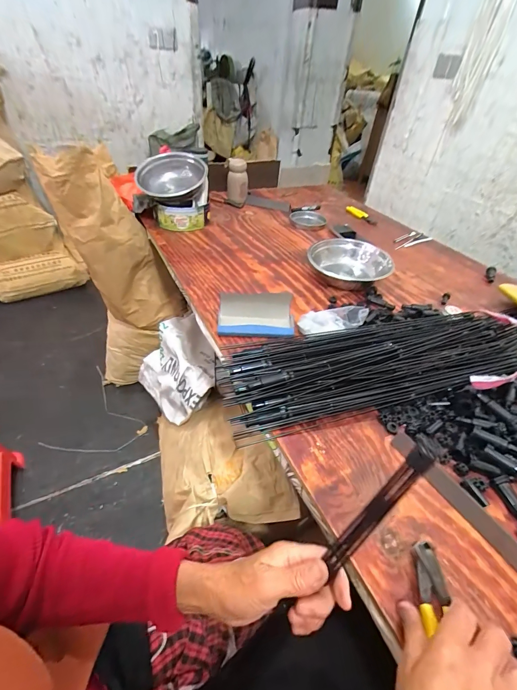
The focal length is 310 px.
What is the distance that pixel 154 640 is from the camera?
415 millimetres

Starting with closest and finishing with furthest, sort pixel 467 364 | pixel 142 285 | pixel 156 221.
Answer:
pixel 467 364 → pixel 156 221 → pixel 142 285

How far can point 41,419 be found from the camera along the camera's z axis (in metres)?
1.441

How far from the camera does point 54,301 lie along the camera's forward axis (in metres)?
2.152

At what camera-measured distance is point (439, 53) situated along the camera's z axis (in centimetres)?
159.5

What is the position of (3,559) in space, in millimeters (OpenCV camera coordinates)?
(-252, 212, 310)

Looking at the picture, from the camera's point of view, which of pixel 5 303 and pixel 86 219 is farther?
pixel 5 303

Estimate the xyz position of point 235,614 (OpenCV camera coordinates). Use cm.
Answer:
(-2.1, 25.1, 29.2)

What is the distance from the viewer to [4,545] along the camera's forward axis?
31.4 centimetres

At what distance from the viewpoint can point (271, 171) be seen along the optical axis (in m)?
1.369

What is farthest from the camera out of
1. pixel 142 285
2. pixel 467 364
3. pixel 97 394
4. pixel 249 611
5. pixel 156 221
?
pixel 97 394

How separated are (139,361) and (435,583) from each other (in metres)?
1.333

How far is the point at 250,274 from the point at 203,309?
0.629 ft

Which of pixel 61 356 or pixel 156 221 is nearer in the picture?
pixel 156 221

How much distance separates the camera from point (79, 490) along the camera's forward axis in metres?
1.150

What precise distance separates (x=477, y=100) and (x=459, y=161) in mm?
273

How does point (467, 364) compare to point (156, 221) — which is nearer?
point (467, 364)

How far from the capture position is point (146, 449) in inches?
50.19

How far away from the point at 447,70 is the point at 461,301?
1.598m

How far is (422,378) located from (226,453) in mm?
543

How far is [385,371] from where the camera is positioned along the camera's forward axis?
22.10 inches

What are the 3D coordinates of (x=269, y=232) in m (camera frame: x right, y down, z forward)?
(0.038, -0.400, 1.111)

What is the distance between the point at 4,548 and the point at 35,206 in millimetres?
2258
